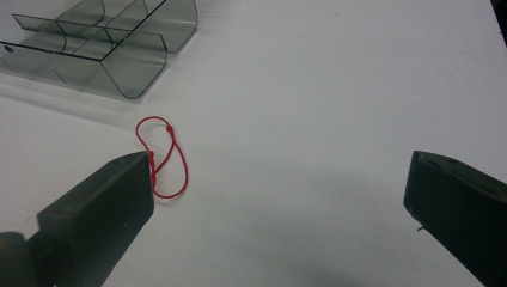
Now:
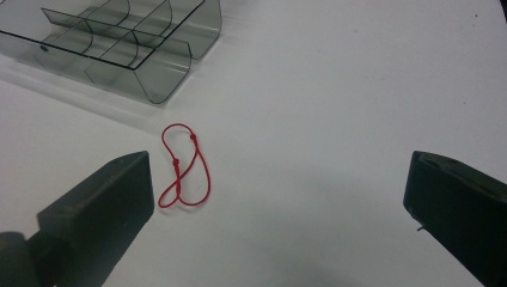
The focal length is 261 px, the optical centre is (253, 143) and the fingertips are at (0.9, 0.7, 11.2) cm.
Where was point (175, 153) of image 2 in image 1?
[150, 146]
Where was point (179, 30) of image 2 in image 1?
[151, 24]
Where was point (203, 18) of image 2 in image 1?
[177, 11]
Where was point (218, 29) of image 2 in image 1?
[194, 22]
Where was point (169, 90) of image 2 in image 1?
[144, 85]
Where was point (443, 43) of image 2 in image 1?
[427, 24]
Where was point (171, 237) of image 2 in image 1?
[146, 233]
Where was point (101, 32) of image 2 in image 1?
[75, 35]
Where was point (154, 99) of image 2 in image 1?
[129, 95]
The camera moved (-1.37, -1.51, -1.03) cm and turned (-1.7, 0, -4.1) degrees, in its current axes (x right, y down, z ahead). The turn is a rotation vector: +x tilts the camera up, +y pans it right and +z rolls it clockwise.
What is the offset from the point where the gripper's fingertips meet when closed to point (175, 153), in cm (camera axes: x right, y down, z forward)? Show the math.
In image 1: (150, 146)
Lens distortion: small
Without the rotation = (150, 146) rotated by (1.7, 0, 4.1) degrees = (150, 131)
Shift in x = 150 - 175 = -25 px
Pixels from centre = 150 - 253 = -103 px
Depth = (focal length * move right - pixels from centre * move ahead) / shift = (261 * (-1.37) - (-103) * (-1.03)) / (-25) = (-357.57 - 106.09) / (-25) = -463.66 / (-25) = 18.5 cm
Right of the camera = (x - centre x) * depth / focal length = (175 - 253) * 18.5 / 261 = -5.5 cm
Down from the camera = (y - centre y) * depth / focal length = (153 - 143) * 18.5 / 261 = 0.7 cm
Offset = (right, down, depth) - fingertips = (-5.5, 0.7, 18.5) - (0.9, 0.7, 11.2) = (-6.4, 0.0, 7.3) cm
Between the fingers? no
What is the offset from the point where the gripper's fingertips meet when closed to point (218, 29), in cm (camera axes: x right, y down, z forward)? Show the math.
In image 1: (194, 22)
Lens distortion: small
Without the rotation = (194, 22) rotated by (1.7, 0, 4.1) degrees = (202, 8)
Shift in y = 8 - 29 = -21 px
Pixels from centre = 8 - 143 = -135 px
Depth = (focal length * move down - pixels from centre * move ahead) / shift = (261 * (-1.51) - (-135) * (-1.03)) / (-21) = (-394.11 - 139.05) / (-21) = -533.16 / (-21) = 25.4 cm
Right of the camera = (x - centre x) * depth / focal length = (218 - 253) * 25.4 / 261 = -3.4 cm
Down from the camera = (y - centre y) * depth / focal length = (29 - 143) * 25.4 / 261 = -11.1 cm
Offset = (right, down, depth) - fingertips = (-3.4, -11.1, 25.4) - (0.9, 0.7, 11.2) = (-4.3, -11.8, 14.2) cm
Between the fingers? no
